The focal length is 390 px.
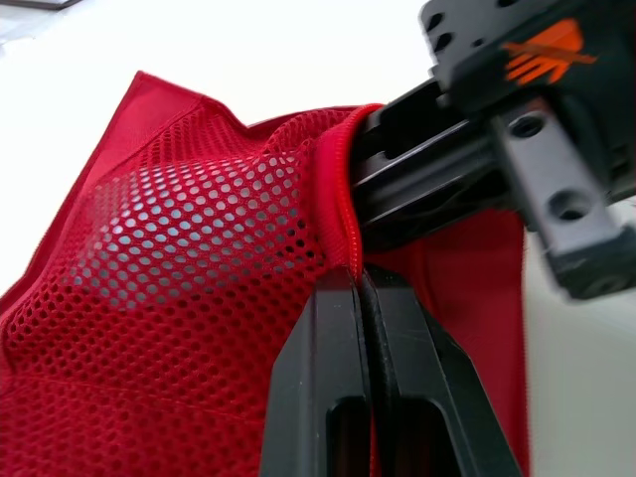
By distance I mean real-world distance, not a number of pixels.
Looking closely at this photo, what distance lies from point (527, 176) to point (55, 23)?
443mm

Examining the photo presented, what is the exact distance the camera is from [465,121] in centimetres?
9.4

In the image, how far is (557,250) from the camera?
69 millimetres

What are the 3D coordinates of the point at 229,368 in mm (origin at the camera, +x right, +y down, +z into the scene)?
(-25, 34, 107)

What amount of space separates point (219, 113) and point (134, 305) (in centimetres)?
10.1

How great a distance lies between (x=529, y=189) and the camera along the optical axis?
7.6 centimetres

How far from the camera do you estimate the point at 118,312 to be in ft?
0.375

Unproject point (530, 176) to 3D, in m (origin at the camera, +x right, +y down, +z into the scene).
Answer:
(0.041, -0.013, 0.076)

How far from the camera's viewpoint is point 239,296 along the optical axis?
109mm

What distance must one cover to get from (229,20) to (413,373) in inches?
12.88

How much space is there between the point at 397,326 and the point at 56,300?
0.363 feet

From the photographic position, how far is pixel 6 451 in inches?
4.47

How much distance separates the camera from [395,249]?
0.410 ft

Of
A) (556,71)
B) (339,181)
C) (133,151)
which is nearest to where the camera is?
(556,71)

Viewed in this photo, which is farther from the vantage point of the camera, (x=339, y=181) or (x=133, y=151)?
(x=133, y=151)

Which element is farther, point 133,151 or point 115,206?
point 133,151

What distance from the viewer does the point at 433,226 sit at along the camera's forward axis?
0.358ft
